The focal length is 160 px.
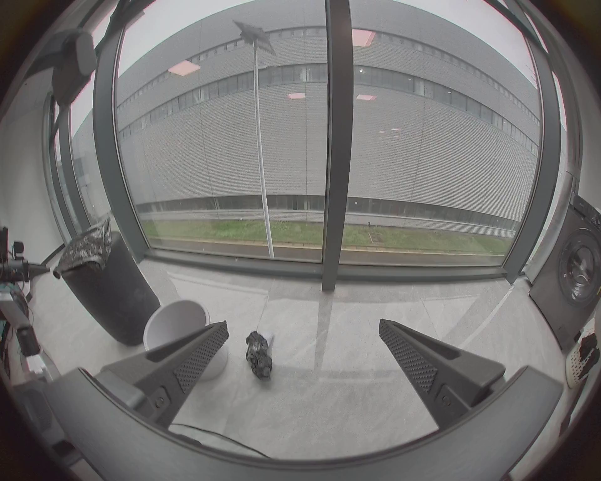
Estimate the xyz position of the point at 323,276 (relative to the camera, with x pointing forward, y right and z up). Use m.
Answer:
(0.750, 0.112, -0.167)

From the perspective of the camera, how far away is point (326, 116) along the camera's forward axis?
54.1 cm

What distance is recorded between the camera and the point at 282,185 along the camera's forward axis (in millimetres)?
717

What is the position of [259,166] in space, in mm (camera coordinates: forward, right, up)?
(680, -185, 332)

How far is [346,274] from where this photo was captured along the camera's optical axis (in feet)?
2.681

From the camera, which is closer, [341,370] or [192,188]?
[341,370]

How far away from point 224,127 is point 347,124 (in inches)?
21.11

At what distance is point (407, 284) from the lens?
0.778 meters

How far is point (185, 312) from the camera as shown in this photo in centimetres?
46.5

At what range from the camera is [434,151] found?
1.771 ft

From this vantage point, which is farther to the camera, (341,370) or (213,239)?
(213,239)

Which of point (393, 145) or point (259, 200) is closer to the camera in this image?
point (393, 145)

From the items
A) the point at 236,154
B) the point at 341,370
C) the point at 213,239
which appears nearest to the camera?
the point at 341,370

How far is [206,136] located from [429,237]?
1.270m

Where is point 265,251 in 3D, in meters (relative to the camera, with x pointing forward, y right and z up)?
(0.919, -0.197, -0.063)

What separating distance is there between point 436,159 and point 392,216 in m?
0.351

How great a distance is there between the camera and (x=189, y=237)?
93.7 cm

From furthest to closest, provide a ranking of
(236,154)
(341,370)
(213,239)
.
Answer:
(213,239) → (236,154) → (341,370)

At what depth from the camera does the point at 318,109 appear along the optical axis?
0.528m

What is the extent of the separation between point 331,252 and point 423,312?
56.0 cm

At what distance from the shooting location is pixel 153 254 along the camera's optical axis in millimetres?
954

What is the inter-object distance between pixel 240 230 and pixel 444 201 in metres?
1.103

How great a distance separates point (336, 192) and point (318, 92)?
0.412m
